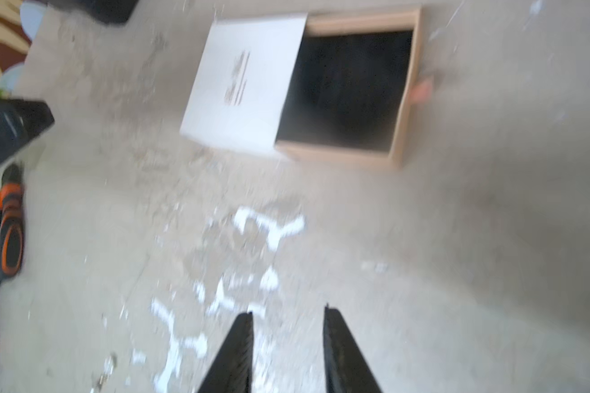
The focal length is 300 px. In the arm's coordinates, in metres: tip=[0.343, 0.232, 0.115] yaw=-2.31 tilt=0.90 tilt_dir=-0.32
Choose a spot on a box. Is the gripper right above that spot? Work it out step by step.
Box: at (303, 81)
Where the gripper would land: (366, 301)
Error right in the image ≈ -0.028 m
Error up in the image ≈ 0.134 m
Image right, in the arm's axes = (cos(yaw), sin(yaw)) = (cos(-2.31), sin(-2.31)) = (-0.674, -0.739)
Image up, in the arm's axes = (-sin(yaw), cos(yaw)) = (0.739, -0.674)
Move = error right · image right + error up · image up = -0.028 · (-0.674, -0.739) + 0.134 · (0.739, -0.674) = (0.118, -0.070) m
Goal = tip + move = (0.343, 0.232) + (0.118, -0.070) = (0.461, 0.162) m
Length of the move = √(0.118² + (-0.070)²) = 0.137 m
Lined up (within 0.02 m)? 0.137 ≥ 0.02, so no
